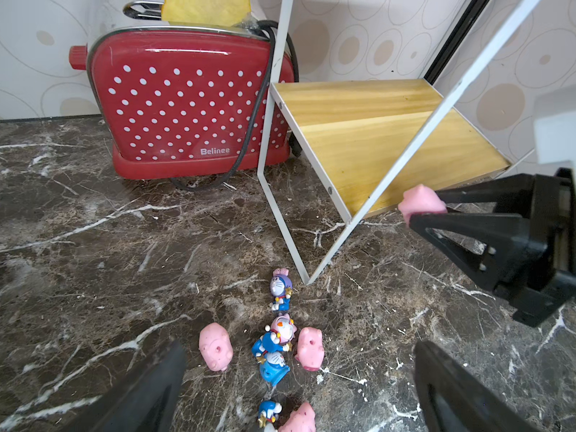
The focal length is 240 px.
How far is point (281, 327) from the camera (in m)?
0.285
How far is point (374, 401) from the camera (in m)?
0.294
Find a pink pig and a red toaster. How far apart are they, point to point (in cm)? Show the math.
Pink pig: at (214, 341), depth ≈ 26.2 cm
Red toaster: at (176, 78), depth ≈ 27.4 cm
Difference across the image ≈ 27.8 cm
Depth difference = 27.4 − 26.2 = 1.2 cm
Straight-line distance = √(difference across the image² + depth difference²) = √(27.8² + 1.2²) = 27.8 cm
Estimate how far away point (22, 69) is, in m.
0.364
